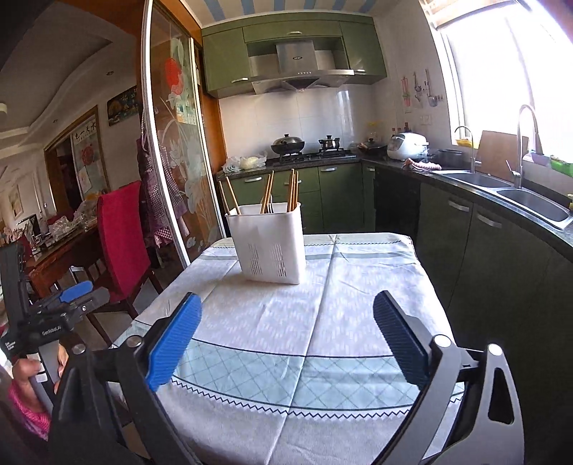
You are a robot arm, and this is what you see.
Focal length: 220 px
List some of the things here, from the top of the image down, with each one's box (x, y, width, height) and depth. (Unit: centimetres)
1. stainless steel range hood: [249, 41, 105, 53], 164.4 cm
2. white rice cooker: [387, 132, 42, 29], 133.8 cm
3. small cooking pot: [271, 134, 34, 21], 187.7 cm
4. small cooking pot: [318, 135, 22, 16], 197.0 cm
5. red chair: [87, 181, 76, 165], 102.4 cm
6. patterned tablecloth: [116, 233, 336, 232], 25.9 cm

